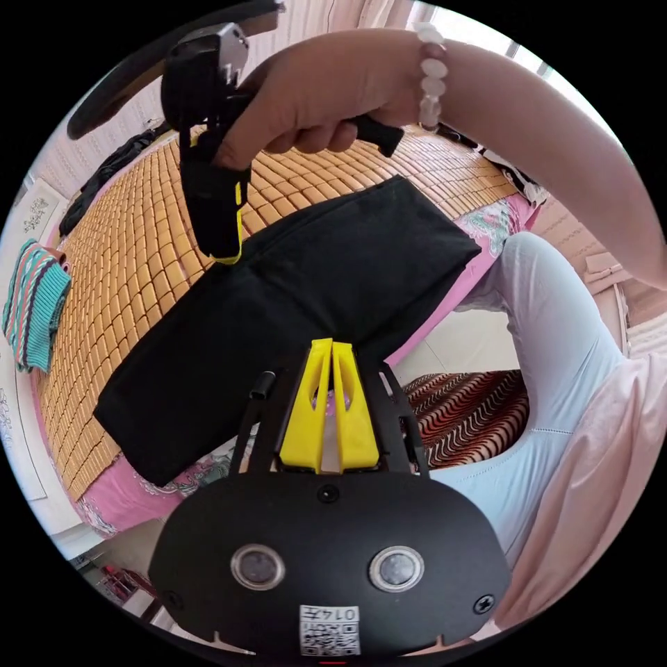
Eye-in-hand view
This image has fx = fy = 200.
Is the spot at pixel (253, 310) or is the spot at pixel (376, 219) the farther one from the camera?
The spot at pixel (376, 219).
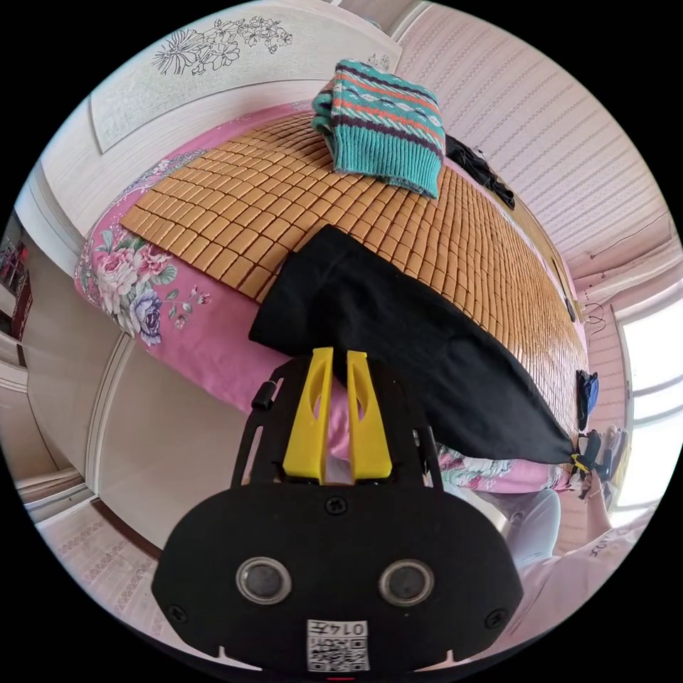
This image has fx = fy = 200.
Is the spot at pixel (432, 272) or is the spot at pixel (430, 290) the farther one from the camera?
The spot at pixel (432, 272).
